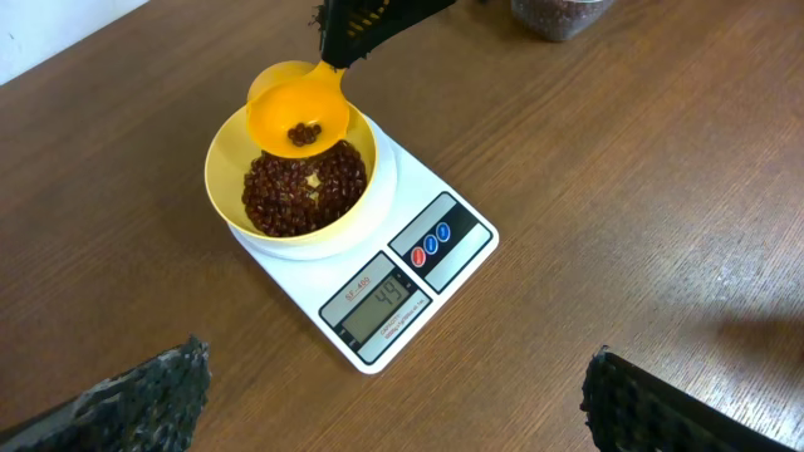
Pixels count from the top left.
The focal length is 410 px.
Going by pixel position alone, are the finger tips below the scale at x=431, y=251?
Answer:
Yes.
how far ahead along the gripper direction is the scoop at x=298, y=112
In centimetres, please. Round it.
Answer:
19 cm more.
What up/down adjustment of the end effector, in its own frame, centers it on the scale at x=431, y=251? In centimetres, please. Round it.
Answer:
Move the gripper 9 cm down.
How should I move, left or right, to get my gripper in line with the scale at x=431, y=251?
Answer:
Right, as far as I can tell.
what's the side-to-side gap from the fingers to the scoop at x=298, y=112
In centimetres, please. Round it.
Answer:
Probably 7 cm left.
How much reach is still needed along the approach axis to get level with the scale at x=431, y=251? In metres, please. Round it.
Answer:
I'd say 0.21 m.
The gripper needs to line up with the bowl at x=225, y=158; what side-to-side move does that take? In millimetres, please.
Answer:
That's 130 mm left.
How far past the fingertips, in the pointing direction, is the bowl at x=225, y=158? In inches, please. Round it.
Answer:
About 9 in along the axis.
